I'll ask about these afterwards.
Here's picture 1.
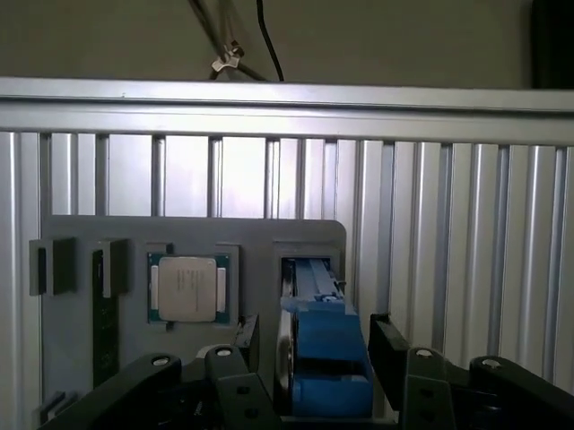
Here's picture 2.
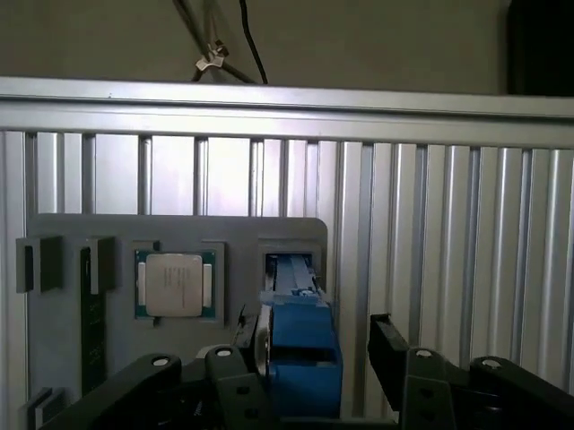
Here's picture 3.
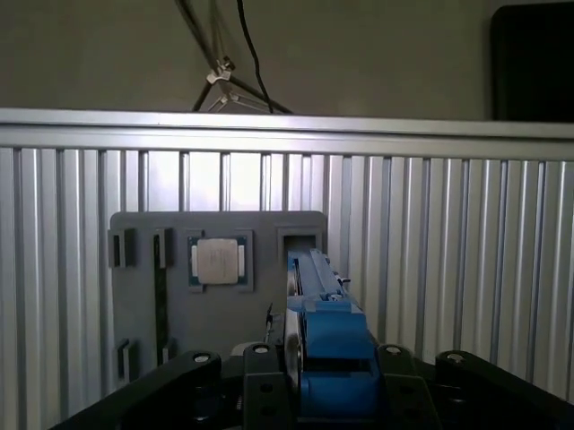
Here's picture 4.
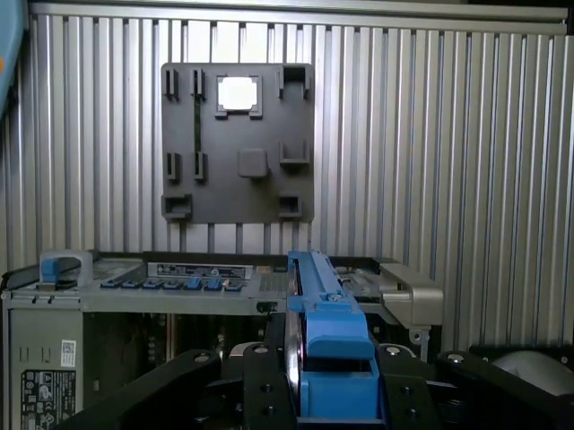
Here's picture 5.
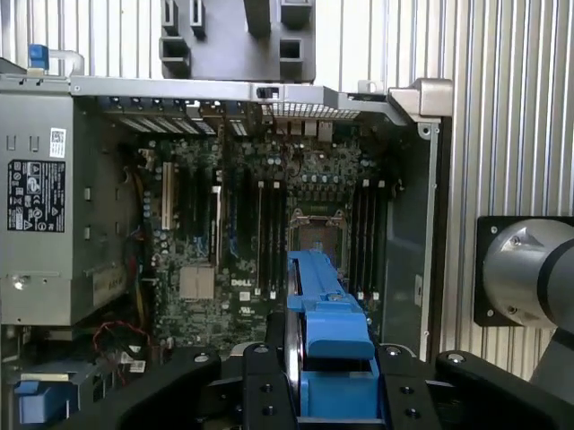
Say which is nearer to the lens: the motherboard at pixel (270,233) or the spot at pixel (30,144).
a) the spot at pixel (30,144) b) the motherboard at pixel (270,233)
a

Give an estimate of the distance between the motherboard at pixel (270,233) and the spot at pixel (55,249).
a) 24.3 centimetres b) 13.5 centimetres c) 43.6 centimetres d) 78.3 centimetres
a

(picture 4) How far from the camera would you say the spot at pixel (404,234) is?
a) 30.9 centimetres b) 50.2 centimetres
b

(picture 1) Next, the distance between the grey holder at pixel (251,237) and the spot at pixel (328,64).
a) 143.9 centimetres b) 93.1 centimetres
b

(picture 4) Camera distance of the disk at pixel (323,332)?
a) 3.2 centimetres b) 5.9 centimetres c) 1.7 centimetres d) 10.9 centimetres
d

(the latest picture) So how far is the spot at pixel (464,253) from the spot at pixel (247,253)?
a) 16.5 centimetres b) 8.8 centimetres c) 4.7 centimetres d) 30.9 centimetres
d

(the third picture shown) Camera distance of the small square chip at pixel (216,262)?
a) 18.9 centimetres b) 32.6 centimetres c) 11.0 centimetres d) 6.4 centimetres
b

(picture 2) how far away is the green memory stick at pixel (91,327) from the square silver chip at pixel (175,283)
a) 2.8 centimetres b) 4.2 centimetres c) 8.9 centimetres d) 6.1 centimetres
d

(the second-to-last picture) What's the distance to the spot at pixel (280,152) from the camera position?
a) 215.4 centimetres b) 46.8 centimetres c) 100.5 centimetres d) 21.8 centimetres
b

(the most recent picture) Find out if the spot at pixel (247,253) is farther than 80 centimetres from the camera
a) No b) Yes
a

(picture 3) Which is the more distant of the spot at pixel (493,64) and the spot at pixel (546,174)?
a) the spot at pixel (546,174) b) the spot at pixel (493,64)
b

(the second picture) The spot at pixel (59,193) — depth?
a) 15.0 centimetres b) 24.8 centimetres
b

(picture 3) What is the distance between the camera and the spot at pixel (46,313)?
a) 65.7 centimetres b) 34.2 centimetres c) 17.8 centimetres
b

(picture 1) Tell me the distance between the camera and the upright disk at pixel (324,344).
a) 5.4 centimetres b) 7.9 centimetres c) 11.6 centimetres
c

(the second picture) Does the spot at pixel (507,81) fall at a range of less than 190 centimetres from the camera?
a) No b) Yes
b

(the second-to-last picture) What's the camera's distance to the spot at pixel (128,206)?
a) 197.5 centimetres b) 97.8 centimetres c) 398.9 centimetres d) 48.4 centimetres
d

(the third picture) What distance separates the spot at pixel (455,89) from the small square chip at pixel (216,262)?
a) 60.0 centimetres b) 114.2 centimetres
b

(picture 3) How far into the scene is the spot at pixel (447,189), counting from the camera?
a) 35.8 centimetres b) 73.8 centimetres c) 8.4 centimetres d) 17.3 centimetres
a

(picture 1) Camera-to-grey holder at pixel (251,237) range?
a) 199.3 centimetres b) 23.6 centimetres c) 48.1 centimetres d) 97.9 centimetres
b

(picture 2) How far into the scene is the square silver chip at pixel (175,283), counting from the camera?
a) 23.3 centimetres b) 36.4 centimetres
a

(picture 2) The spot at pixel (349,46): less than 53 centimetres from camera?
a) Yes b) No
b

